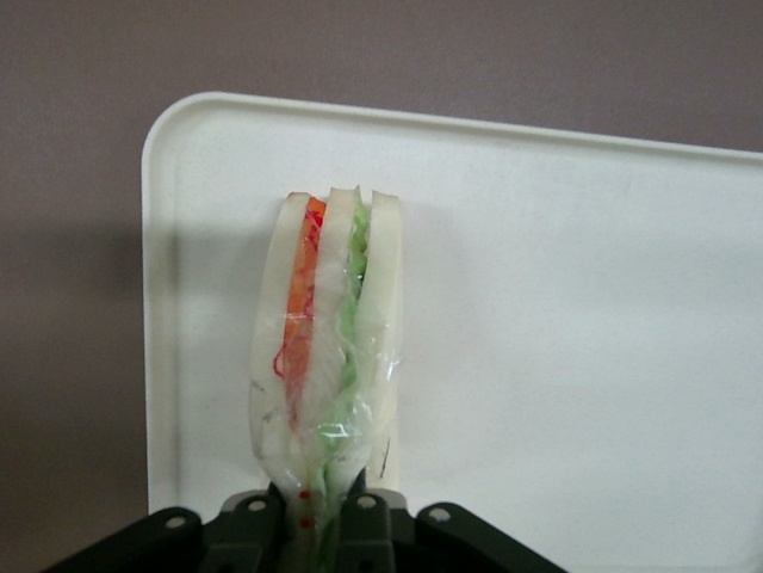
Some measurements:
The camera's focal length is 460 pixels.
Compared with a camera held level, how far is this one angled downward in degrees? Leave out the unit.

78

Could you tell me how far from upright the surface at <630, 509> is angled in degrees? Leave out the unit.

90

